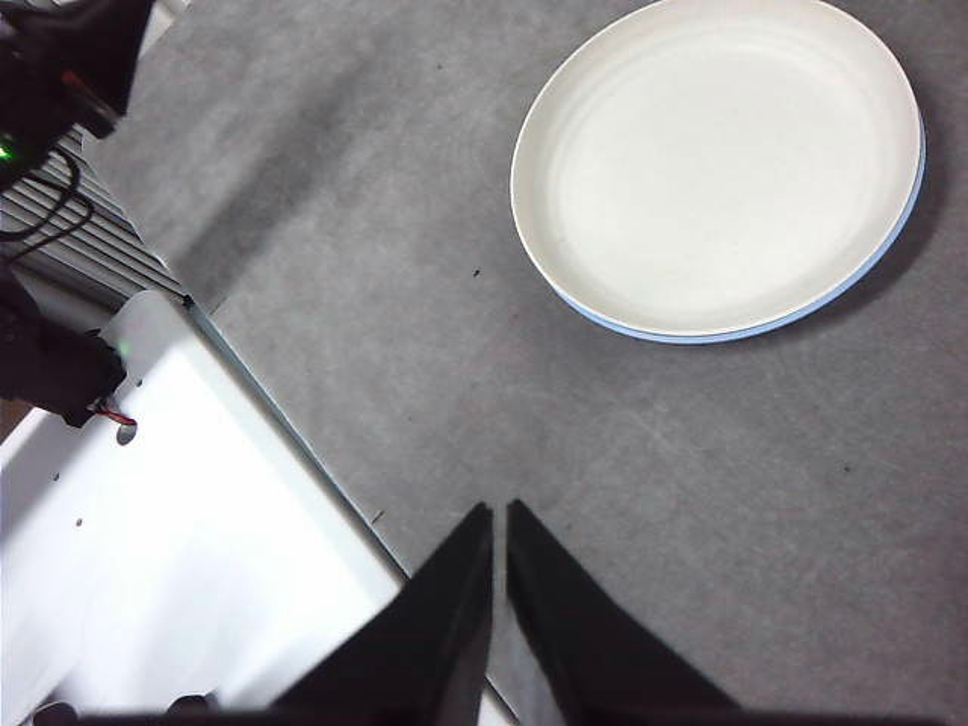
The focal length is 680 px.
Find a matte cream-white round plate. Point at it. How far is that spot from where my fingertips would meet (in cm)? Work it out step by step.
Where the fingertips would meet: at (501, 524), depth ≈ 12.3 cm
Matte cream-white round plate: at (717, 162), depth ≈ 37.5 cm
Ahead = object depth - fingertip depth = 37.5 - 12.3 = 25.2 cm
Right of the fingertips ≈ 12.0 cm
Down from the fingertips ≈ -13.8 cm
Straight-line distance = √(ahead² + right² + down²) = √(25.2² + 12.0² + (-13.8)²) = 31.1 cm
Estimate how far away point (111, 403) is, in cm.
50.8
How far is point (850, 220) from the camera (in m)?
0.33
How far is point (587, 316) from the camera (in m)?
0.36
